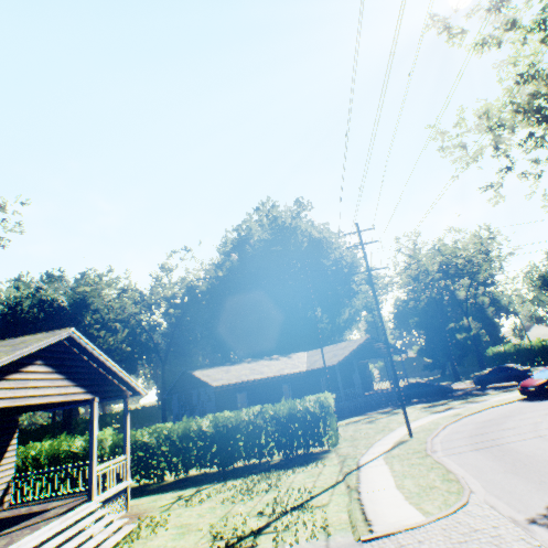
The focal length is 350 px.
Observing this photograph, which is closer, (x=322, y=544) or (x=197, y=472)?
(x=322, y=544)

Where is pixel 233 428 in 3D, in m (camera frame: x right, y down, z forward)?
(-2.06, 8.13, 19.45)

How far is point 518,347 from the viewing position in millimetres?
48228

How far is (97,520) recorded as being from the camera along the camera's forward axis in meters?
13.0

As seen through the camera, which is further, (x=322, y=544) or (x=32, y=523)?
(x=32, y=523)

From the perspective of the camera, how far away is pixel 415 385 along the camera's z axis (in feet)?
105

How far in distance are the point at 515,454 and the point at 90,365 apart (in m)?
15.9

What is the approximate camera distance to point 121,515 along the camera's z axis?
49.3 ft

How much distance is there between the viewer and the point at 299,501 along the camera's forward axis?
1232cm

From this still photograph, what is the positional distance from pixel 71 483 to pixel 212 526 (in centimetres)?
1199

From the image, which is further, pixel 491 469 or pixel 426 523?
pixel 491 469

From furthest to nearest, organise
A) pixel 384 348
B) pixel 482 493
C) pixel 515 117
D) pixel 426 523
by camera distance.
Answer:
pixel 384 348
pixel 515 117
pixel 482 493
pixel 426 523

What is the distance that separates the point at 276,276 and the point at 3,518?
128ft

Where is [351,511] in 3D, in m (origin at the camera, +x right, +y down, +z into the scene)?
(2.24, 6.69, 10.34)

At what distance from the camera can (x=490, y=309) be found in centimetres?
7073

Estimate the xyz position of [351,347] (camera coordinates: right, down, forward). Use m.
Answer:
(7.80, 7.27, 35.09)

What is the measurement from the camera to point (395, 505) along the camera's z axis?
393 inches

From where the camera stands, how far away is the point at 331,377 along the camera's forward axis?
38.9 meters

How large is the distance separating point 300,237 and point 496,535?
49.2m

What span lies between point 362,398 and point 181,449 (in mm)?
19322

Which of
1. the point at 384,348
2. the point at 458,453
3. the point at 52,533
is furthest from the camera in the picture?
the point at 384,348

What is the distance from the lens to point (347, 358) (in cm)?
3430

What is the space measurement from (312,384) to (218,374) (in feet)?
33.1
